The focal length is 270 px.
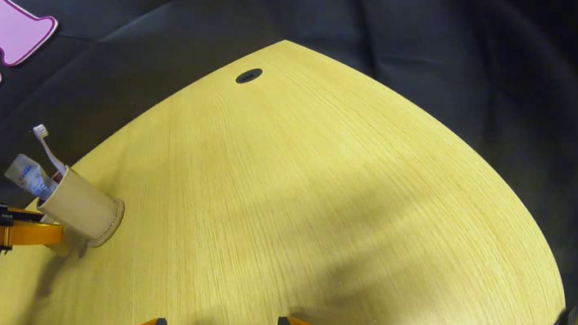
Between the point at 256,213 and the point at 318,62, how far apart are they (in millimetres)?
316

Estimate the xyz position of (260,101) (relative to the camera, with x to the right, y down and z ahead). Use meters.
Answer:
(-0.038, -0.102, 0.382)

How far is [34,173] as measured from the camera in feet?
0.78

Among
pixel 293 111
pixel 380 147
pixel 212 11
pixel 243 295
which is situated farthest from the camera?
pixel 212 11

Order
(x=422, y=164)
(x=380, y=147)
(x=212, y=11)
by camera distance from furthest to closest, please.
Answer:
(x=212, y=11) → (x=380, y=147) → (x=422, y=164)

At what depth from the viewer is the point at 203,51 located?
0.52 m

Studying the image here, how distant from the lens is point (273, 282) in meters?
0.18

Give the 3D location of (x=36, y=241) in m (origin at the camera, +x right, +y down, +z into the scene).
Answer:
(-0.332, 0.108, 0.216)

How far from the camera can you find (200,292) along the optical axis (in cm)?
18.7

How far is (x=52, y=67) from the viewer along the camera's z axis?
35.2cm

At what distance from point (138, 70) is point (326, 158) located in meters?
0.47

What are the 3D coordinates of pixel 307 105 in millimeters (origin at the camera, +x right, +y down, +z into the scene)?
(27, -83, 335)

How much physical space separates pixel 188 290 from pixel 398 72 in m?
0.54

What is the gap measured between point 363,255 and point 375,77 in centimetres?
46.7

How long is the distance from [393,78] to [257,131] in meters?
0.34

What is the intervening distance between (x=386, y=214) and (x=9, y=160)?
821mm

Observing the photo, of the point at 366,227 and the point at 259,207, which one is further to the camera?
the point at 259,207

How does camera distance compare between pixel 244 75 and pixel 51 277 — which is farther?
pixel 244 75

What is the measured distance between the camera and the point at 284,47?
20.60 inches

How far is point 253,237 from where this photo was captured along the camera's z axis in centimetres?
21.6

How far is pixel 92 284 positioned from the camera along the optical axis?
22.4 cm

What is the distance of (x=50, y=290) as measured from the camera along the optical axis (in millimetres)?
235

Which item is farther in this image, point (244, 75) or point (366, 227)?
point (244, 75)
